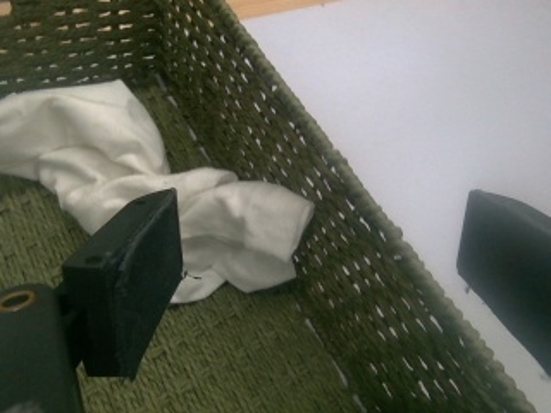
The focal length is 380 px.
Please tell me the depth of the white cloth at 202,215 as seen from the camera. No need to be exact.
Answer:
I'd say 0.20 metres.
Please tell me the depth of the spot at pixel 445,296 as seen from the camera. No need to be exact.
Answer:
I'd say 0.14 metres.
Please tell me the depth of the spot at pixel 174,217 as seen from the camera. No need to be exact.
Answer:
I'd say 0.09 metres.
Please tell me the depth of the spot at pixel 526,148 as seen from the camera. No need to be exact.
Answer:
I'd say 0.38 metres.
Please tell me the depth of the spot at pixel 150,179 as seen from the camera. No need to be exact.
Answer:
I'd say 0.21 metres.
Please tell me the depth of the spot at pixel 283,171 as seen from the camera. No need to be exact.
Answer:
I'd say 0.20 metres.
